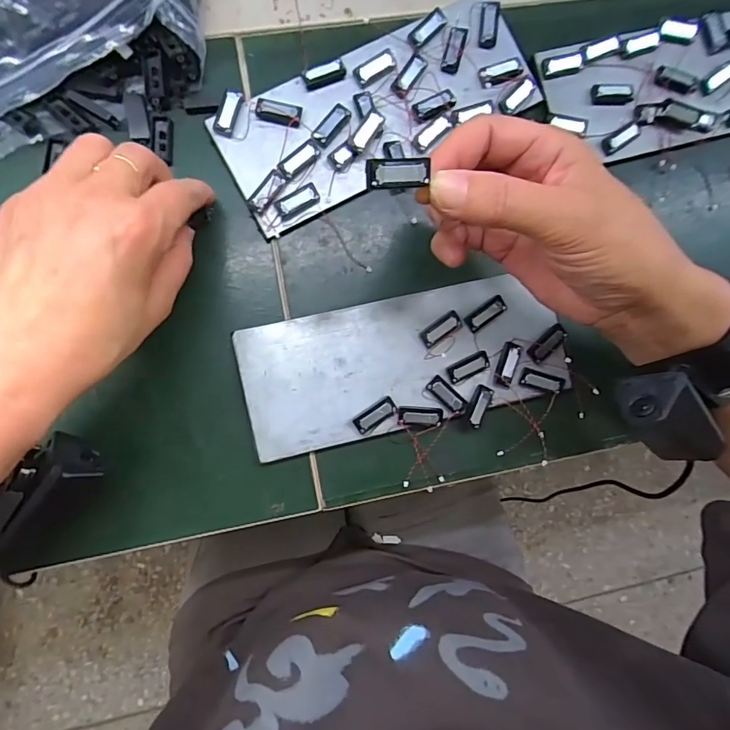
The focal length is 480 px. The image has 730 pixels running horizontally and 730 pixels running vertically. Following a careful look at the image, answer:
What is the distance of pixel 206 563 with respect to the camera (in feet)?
1.53

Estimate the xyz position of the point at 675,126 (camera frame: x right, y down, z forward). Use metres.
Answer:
(0.205, -0.158, 0.315)

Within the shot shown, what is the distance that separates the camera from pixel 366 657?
0.29m

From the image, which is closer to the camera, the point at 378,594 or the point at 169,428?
the point at 169,428

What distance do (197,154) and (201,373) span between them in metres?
0.13

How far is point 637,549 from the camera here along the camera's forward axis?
114.1cm

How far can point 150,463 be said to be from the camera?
0.936 feet

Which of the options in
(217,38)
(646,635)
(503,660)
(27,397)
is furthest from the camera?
(646,635)

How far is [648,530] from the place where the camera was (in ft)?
3.66

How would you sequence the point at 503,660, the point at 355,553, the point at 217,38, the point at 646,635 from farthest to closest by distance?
the point at 646,635, the point at 355,553, the point at 217,38, the point at 503,660

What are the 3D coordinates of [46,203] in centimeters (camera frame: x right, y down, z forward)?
(-13.5, -6.9, 20.3)

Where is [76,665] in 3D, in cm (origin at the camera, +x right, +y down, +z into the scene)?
(-57.4, 59.8, 95.0)

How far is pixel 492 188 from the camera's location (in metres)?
0.20

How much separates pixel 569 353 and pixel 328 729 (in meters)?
0.26

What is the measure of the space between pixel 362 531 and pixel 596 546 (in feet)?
2.80

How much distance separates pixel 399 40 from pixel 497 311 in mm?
181

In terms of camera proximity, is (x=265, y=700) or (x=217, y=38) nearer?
(x=265, y=700)

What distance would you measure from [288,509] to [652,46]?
0.39 meters

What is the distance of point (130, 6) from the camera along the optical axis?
0.26 metres

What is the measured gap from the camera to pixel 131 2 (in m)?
0.26

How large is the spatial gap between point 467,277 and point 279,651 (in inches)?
10.50

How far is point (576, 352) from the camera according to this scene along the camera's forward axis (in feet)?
0.99
